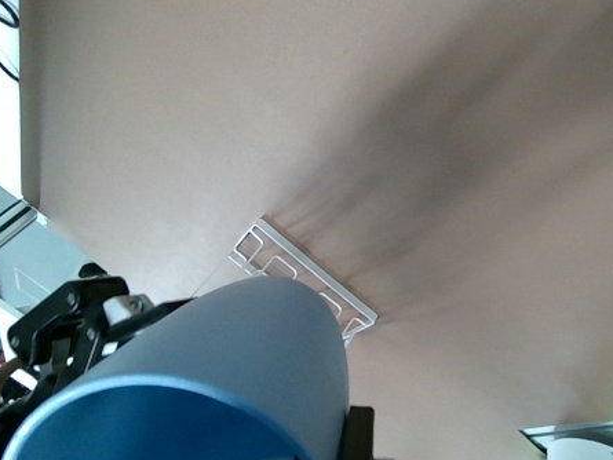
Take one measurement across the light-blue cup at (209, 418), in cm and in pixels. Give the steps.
Actual span ≈ 7.1 cm
Opposite edges: (33, 412), (342, 424)
Span in the image = √((342 − 33)² + (424 − 412)²) = 309 px
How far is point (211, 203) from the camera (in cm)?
79.5
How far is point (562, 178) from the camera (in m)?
0.489
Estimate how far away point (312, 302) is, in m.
0.178
